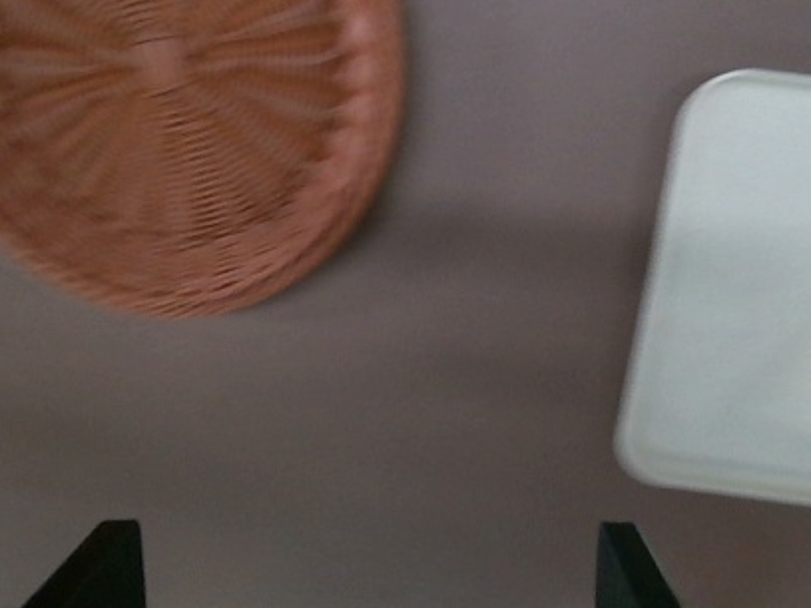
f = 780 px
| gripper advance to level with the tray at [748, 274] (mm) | 316 |
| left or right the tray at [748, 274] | right |
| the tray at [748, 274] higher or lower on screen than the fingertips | higher |
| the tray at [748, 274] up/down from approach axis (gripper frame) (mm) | up 6 |
